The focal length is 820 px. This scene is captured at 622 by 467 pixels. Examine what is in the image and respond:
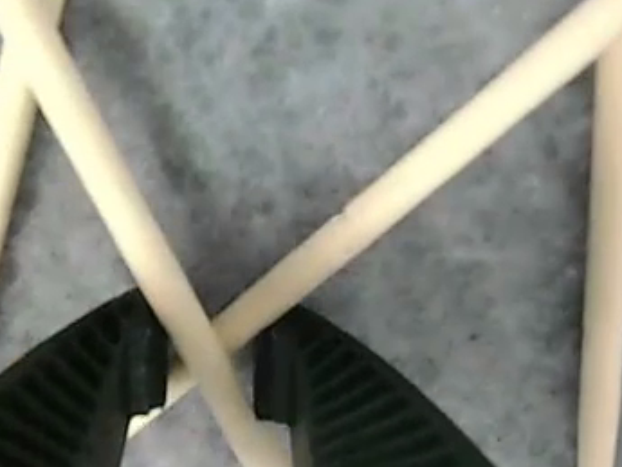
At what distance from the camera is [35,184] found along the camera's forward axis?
108 millimetres

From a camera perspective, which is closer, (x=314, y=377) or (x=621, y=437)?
(x=314, y=377)

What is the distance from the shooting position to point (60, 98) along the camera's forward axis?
0.325ft

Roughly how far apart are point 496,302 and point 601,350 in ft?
0.06

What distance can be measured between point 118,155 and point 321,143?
2.7 centimetres

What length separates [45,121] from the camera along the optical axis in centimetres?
10.6

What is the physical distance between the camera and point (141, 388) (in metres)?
0.11

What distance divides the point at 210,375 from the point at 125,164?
3.4 centimetres

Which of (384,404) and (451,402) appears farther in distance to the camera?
(451,402)

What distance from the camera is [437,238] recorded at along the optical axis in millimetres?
119

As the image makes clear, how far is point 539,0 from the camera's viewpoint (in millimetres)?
105

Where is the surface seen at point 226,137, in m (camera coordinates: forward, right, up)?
(0.108, -0.011, 0.013)

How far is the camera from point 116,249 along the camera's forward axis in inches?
4.60

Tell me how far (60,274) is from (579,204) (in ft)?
0.24

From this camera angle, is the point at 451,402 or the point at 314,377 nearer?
the point at 314,377

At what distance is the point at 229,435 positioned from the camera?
5.12 inches

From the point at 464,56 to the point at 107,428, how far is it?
0.215 ft

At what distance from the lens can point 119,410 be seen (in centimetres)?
10.7

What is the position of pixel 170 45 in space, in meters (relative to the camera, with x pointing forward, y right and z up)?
(0.101, -0.018, 0.024)

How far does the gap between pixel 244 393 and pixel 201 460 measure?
1.5 cm

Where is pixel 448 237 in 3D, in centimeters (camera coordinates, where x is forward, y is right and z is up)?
(11.9, 1.9, 0.0)
